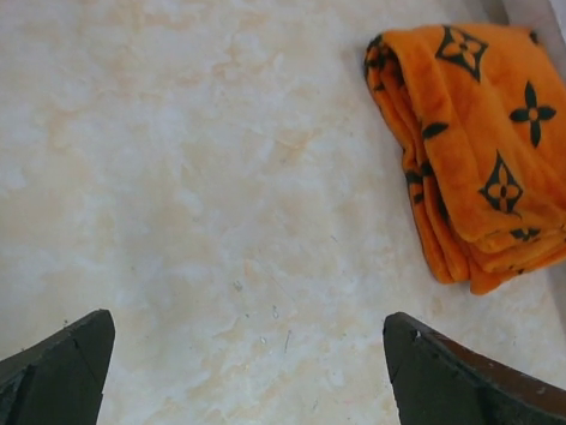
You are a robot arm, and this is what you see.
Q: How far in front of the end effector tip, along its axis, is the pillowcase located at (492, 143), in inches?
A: 10.8
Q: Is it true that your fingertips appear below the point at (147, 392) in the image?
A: no
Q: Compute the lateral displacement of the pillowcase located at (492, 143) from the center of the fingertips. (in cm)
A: 21.8 right
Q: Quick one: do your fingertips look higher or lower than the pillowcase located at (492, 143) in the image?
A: lower
